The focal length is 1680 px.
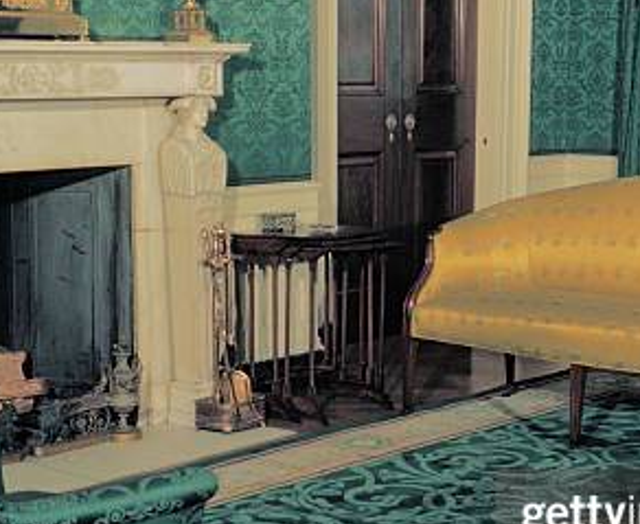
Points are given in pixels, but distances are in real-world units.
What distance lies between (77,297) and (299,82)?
1464 millimetres

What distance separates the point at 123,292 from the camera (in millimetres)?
6307

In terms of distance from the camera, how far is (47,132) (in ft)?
19.3

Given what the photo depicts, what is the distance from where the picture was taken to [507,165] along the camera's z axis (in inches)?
332

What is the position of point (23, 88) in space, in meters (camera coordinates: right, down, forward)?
(-0.99, -0.58, 5.68)

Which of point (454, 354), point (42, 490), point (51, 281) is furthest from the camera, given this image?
point (454, 354)

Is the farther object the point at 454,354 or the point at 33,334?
the point at 454,354

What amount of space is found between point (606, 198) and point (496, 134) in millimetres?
1881

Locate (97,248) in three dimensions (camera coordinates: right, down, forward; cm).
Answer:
(-83, -5, 632)

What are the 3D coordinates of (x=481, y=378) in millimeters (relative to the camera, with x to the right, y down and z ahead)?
(711, 512, 7358)

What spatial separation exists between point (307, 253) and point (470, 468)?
48.3 inches

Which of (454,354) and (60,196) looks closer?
(60,196)

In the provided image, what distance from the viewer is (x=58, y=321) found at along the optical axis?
6.38m

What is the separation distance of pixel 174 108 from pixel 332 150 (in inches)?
47.7

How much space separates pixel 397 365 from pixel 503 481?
2.15 meters

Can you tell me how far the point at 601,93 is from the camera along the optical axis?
8.85 m

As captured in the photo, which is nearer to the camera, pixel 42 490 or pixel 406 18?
pixel 42 490

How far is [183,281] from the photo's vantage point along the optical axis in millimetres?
6357

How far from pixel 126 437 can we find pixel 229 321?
63 centimetres

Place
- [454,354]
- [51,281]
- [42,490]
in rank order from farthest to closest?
[454,354], [51,281], [42,490]

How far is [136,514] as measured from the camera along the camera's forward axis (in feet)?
9.17

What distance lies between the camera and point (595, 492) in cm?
540

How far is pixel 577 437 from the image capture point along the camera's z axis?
19.8 ft
